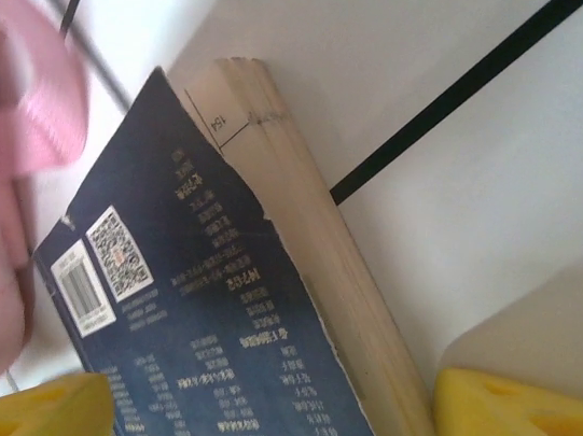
Distance from the claw tips to the book at pixel (230,312) is estimated at 2.0 cm.
